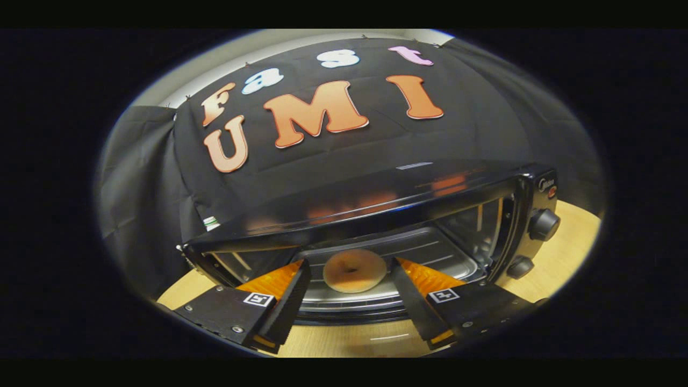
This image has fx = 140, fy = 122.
Of point (424, 279) and point (368, 133), the more remote from the camera is point (368, 133).
In this image, the depth of point (272, 292) is roughly 3.2 inches.
The estimated depth of point (435, 137) from the camera is 20.5 inches.
Taking depth into account, point (368, 133) and point (224, 202) are 32.4 inches apart.
The camera sees point (414, 121) at a depth of 20.0 inches.
Seen from the camera, point (224, 202) lies at a depth of 22.8 inches.
From the lens, point (320, 135) is about 21.7 inches away.
Taking depth into account, point (435, 137) and point (272, 292) are 33.2 inches apart.
